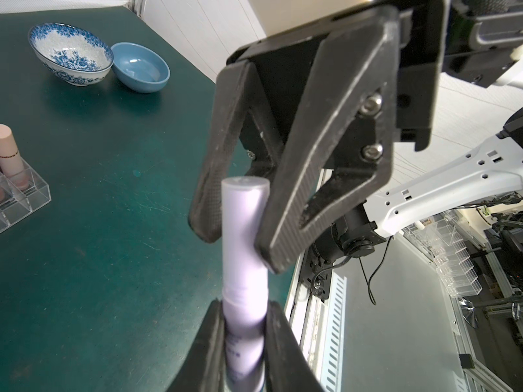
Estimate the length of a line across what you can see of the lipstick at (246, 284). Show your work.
Physical size ≈ 1.6 cm
Endpoints: (222, 284), (268, 284)
Size in pixels = 268 − 222 = 46 px
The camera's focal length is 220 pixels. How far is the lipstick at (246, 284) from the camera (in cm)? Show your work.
Distance = focal length × physical size / size in pixels = 220 × 1.6 / 46 = 7.7 cm
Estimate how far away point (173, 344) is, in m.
0.281
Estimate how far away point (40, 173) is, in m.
0.301
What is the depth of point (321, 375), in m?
0.356
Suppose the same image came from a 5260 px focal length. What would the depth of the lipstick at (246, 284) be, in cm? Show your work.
Distance = focal length × physical size / size in pixels = 5260 × 1.6 / 46 = 183.0 cm
